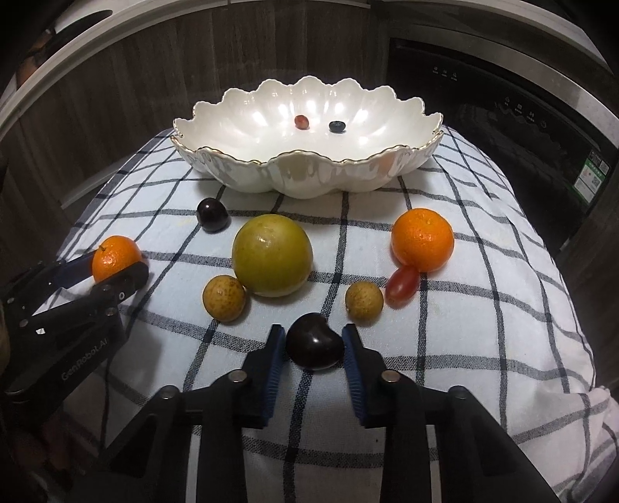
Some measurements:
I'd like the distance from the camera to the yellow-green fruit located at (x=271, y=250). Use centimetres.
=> 11.9
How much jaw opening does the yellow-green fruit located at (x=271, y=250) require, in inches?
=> 1.8
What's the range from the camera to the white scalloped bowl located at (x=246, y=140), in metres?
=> 0.266
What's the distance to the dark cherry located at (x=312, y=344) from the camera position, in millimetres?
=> 107
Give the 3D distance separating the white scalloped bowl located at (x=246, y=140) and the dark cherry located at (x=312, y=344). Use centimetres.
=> 26.8
